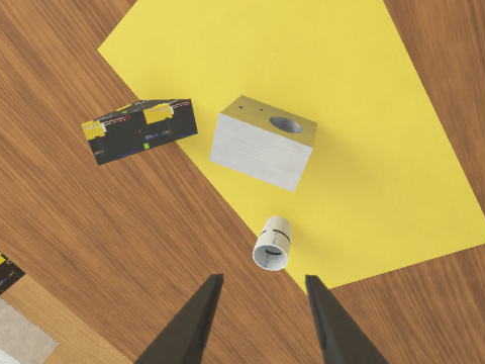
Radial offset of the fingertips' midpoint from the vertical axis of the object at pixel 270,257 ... 17 cm
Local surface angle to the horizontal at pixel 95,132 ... 54 deg
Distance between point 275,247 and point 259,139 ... 19 cm
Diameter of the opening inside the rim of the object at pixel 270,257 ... 4 cm
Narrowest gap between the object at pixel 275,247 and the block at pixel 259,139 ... 9 cm
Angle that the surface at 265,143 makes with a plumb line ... 90 deg
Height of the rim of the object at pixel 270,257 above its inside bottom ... 6 cm
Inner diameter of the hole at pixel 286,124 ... 4 cm
